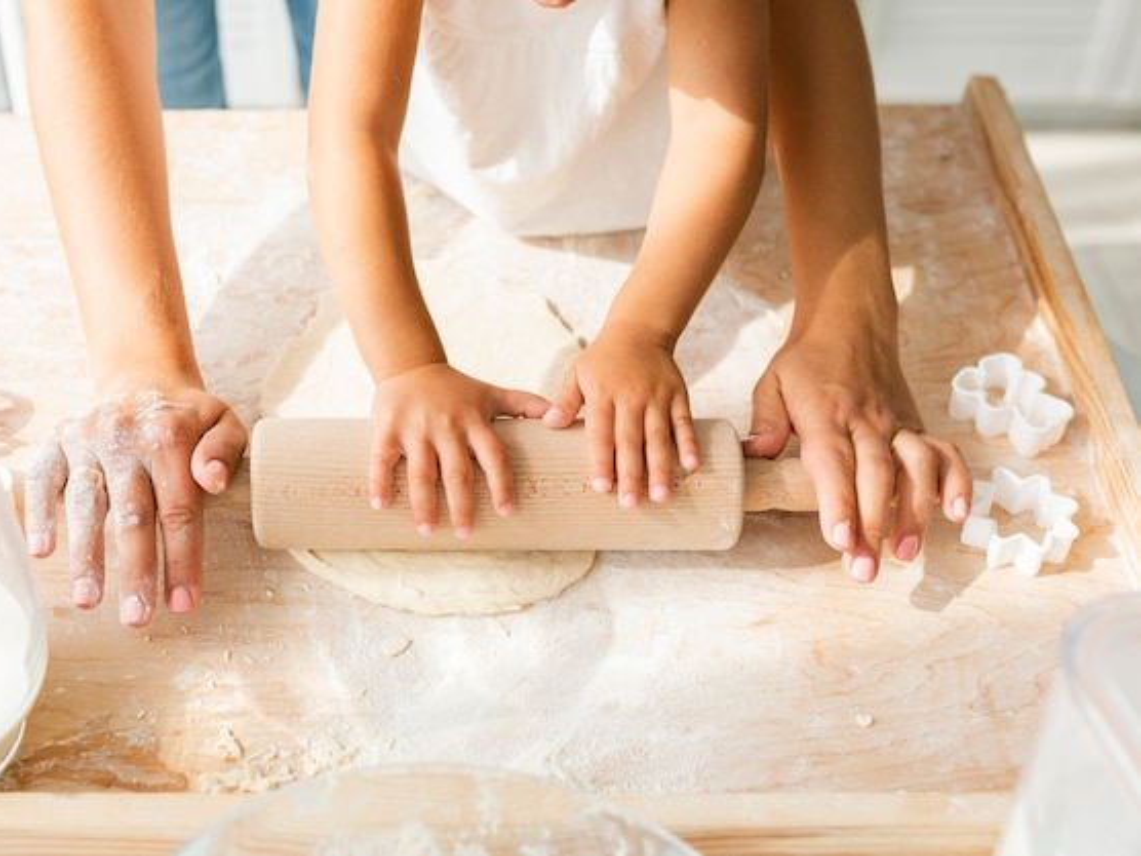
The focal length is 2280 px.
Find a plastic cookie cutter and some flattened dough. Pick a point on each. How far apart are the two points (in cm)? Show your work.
Plastic cookie cutter: at (1012, 407), depth: about 122.4 cm
Flattened dough: at (479, 349), depth: about 127.6 cm
Gap across the image: about 28.9 cm
Depth gap = 127.6 - 122.4 = 5.2 cm
Total distance = sqrt(gap across the image^2 + depth gap^2) = sqrt(28.9^2 + 5.2^2) = 29.4 cm
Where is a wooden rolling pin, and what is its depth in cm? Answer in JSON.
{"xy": [544, 489], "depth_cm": 113.5}
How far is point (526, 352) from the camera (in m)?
1.273
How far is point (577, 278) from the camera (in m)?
1.335
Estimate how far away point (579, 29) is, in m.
1.327
